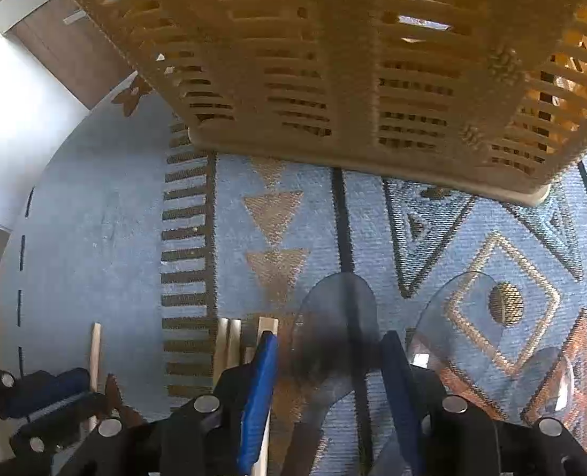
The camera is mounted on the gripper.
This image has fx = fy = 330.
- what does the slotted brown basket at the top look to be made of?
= It looks like molded plastic.
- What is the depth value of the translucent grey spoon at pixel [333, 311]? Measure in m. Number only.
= 0.129
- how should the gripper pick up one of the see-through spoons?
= Grip it gently by the handle, since it looks thin and could crack or slip.
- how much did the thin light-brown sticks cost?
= Can't tell, the photo doesn't show any price for them.
